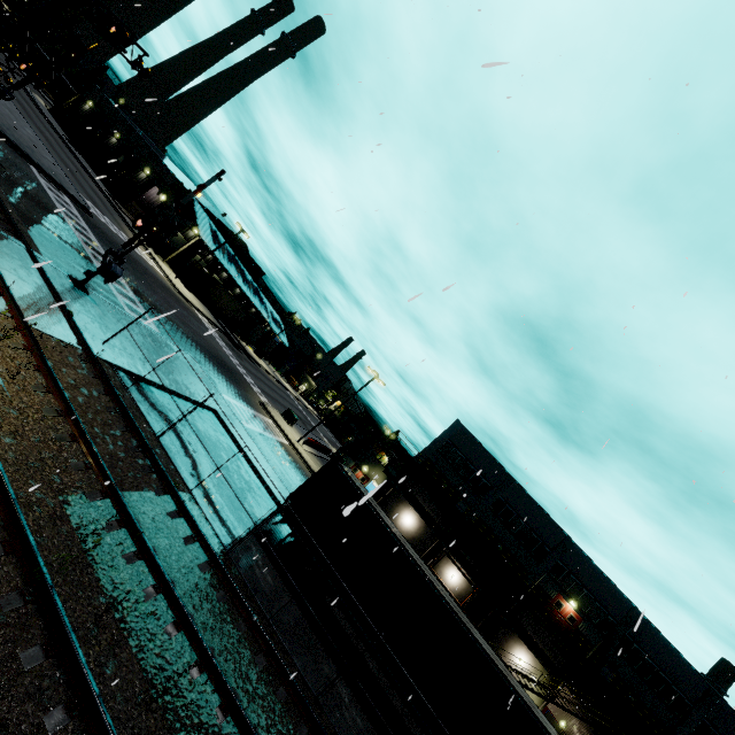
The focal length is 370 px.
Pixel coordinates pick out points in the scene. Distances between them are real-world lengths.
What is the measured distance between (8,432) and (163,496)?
363 cm

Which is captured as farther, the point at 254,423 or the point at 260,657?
the point at 254,423

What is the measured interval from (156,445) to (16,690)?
24.3ft

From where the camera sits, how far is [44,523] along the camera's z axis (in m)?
5.88

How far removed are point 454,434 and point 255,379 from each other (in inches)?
950

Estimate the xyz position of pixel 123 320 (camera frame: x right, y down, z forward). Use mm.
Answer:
(-10801, -2059, 16266)

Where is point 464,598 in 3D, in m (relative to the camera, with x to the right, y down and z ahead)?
(9.80, 23.38, 37.12)

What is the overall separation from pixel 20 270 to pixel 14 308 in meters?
2.96

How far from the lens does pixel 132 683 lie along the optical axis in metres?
5.33

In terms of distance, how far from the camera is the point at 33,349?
819cm

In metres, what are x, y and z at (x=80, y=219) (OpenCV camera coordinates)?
(-18.96, -9.76, 24.31)

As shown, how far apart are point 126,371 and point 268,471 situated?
8.78 meters

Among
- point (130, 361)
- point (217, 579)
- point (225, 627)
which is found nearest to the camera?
point (225, 627)

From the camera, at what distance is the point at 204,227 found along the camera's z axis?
47.2m

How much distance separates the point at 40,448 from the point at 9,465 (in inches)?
42.2

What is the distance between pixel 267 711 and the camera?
712cm

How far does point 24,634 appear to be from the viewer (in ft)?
14.9

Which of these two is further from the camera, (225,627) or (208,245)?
(208,245)

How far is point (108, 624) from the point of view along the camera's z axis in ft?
18.6

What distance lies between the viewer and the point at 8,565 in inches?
194

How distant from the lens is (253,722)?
6.64m

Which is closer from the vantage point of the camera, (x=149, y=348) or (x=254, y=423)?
(x=149, y=348)

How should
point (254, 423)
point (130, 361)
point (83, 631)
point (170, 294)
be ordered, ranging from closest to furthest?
point (83, 631) → point (130, 361) → point (254, 423) → point (170, 294)
